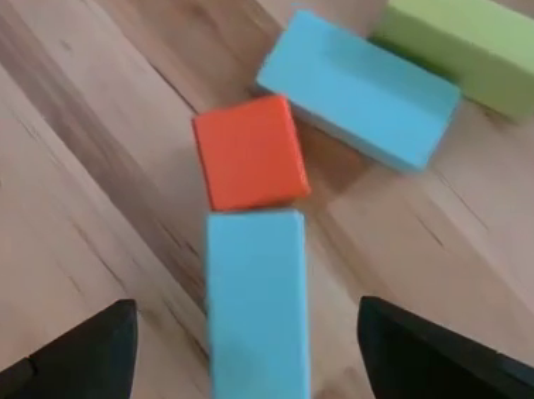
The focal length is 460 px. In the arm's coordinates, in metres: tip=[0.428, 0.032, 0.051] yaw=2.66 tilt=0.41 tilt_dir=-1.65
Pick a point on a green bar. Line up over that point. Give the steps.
Green bar: pixel (490, 40)
Spot straight below the gripper: (260, 302)
Error right in the image ≈ 0.065 m
Error up in the image ≈ 0.075 m
Image right, in the arm's axes = (cos(yaw), sin(yaw)) = (cos(2.66), sin(2.66)) = (-0.886, 0.463)
Image up, in the arm's axes = (-sin(yaw), cos(yaw)) = (-0.463, -0.886)
Move = error right * image right + error up * image up = 0.065 * (-0.886, 0.463) + 0.075 * (-0.463, -0.886) = (-0.092, -0.036) m
New position = tip + move = (0.428, 0.032) + (-0.092, -0.036) = (0.336, -0.004) m
Distance to move = sqrt((-0.092)^2 + (-0.036)^2) = 0.099 m
Lined up before moving (within 0.02 m)? 0.099 >= 0.02, so no
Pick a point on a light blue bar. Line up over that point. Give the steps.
Light blue bar: pixel (259, 329)
Spot straight below the gripper: (260, 302)
Error right in the image ≈ 0.000 m
Error up in the image ≈ -0.008 m
Image right, in the arm's axes = (cos(yaw), sin(yaw)) = (cos(2.66), sin(2.66)) = (-0.886, 0.463)
Image up, in the arm's axes = (-sin(yaw), cos(yaw)) = (-0.463, -0.886)
Move = error right * image right + error up * image up = 0.000 * (-0.886, 0.463) + (-0.008) * (-0.463, -0.886) = (0.004, 0.007) m
New position = tip + move = (0.428, 0.032) + (0.004, 0.007) = (0.432, 0.039) m
Distance to move = sqrt(0.004^2 + 0.007^2) = 0.008 m
Lined up before moving (within 0.02 m)? 0.008 < 0.02, so yes
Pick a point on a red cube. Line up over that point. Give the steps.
Red cube: pixel (246, 151)
Spot straight below the gripper: (260, 302)
Error right in the image ≈ -0.004 m
Error up in the image ≈ 0.045 m
Image right, in the arm's axes = (cos(yaw), sin(yaw)) = (cos(2.66), sin(2.66)) = (-0.886, 0.463)
Image up, in the arm's axes = (-sin(yaw), cos(yaw)) = (-0.463, -0.886)
Move = error right * image right + error up * image up = -0.004 * (-0.886, 0.463) + 0.045 * (-0.463, -0.886) = (-0.017, -0.042) m
New position = tip + move = (0.428, 0.032) + (-0.017, -0.042) = (0.411, -0.010) m
Distance to move = sqrt((-0.017)^2 + (-0.042)^2) = 0.045 m
Lined up before moving (within 0.02 m)? 0.045 >= 0.02, so no
